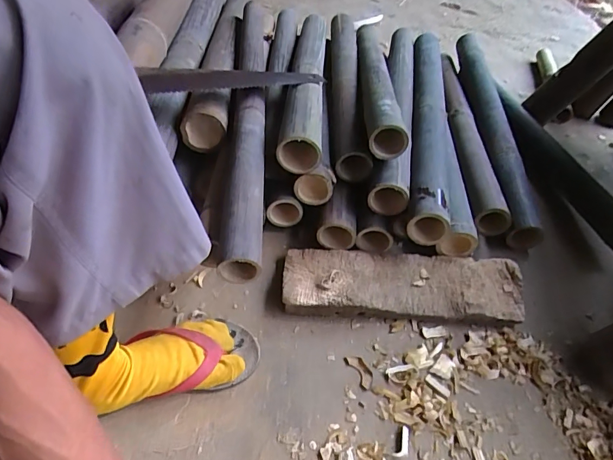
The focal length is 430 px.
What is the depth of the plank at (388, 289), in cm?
62.9
